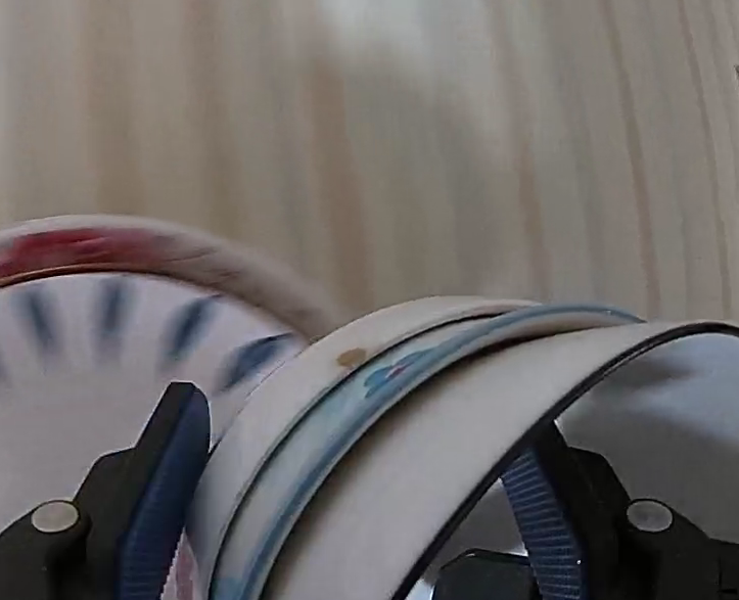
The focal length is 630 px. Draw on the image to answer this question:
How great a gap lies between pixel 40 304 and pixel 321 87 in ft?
0.424

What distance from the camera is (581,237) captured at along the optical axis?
0.288 m

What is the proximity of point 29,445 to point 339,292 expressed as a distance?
4.77 inches

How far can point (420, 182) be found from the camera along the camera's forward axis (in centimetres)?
24.5

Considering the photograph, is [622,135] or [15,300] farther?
[622,135]

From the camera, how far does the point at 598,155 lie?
11.57 inches

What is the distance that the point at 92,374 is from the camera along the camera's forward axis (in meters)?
0.171

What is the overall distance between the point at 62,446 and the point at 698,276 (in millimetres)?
337

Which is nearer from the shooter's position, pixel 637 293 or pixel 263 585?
pixel 263 585

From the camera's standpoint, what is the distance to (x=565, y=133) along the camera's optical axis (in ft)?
0.928

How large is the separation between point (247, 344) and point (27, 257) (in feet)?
0.222

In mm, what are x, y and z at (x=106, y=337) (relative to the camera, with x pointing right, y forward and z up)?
(-74, 167, -12)

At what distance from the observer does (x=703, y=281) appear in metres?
0.341

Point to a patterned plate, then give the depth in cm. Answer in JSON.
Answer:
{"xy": [16, 404], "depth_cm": 16.3}

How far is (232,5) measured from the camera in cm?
20.7

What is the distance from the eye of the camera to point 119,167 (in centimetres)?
19.1

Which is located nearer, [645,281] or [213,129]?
[213,129]

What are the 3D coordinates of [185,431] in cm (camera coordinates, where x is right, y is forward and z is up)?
(-3.0, 10.0, -2.2)
